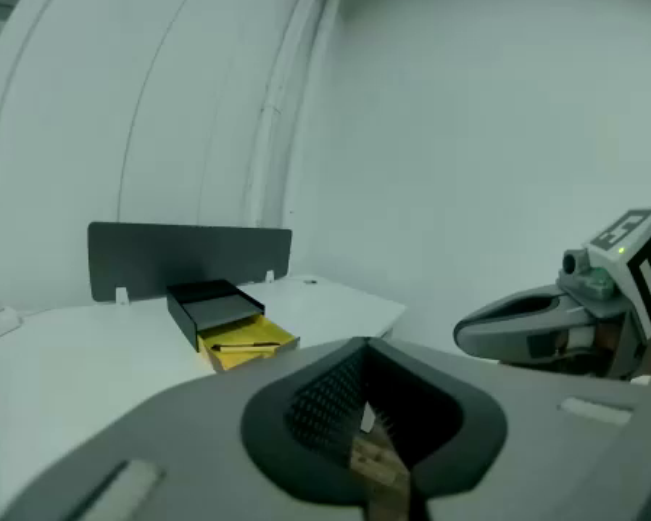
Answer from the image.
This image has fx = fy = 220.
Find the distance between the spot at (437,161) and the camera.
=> 85.4 cm
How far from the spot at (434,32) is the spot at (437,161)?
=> 82.4 cm
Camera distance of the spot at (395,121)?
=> 94.1 cm
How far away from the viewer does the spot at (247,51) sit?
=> 73.3 cm
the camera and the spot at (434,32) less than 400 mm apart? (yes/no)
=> no
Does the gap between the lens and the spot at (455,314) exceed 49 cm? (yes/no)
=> yes
